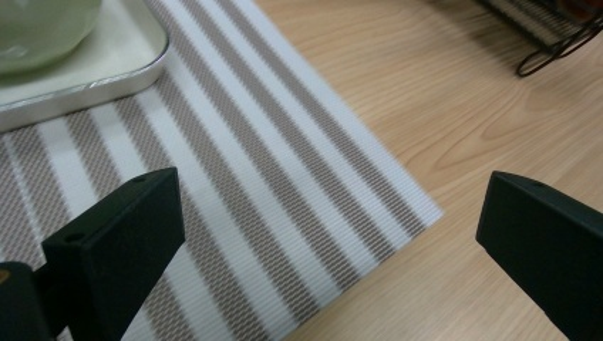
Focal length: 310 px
Q1. Looking at this photo, what's the depth of the surface at (251, 317)? Roughly is fine.
A1. Approximately 12 cm.

Q2. In the actual world, the surface at (100, 165) is how far from the surface at (551, 230)? Roughly is fine.
A2. Approximately 17 cm.

Q3. Distance between the surface at (535, 145) and the surface at (479, 307) please
Roughly is fine.
A3. Approximately 13 cm.

Q4. What's the camera's distance to the surface at (479, 307)? Roughly is fine.
A4. Approximately 14 cm.

Q5. Next: depth of the surface at (319, 114) minus depth of the surface at (551, 230). Roughly is fine.
A5. Approximately 11 cm.

Q6. Find the depth of the surface at (100, 165). Roughly is fine.
A6. Approximately 14 cm.

